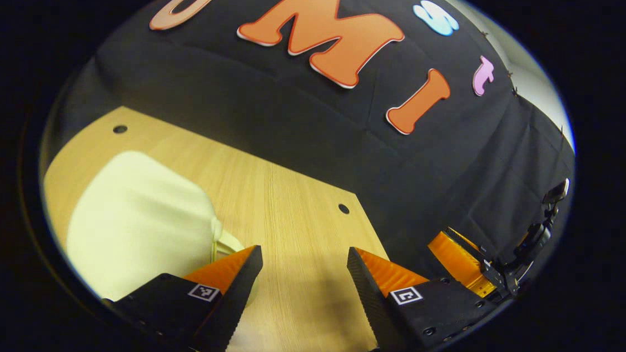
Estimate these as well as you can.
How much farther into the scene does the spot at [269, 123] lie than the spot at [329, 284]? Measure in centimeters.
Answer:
18.4
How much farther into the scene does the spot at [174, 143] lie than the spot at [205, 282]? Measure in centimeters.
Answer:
38.4
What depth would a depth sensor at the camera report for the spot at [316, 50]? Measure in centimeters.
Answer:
37.6
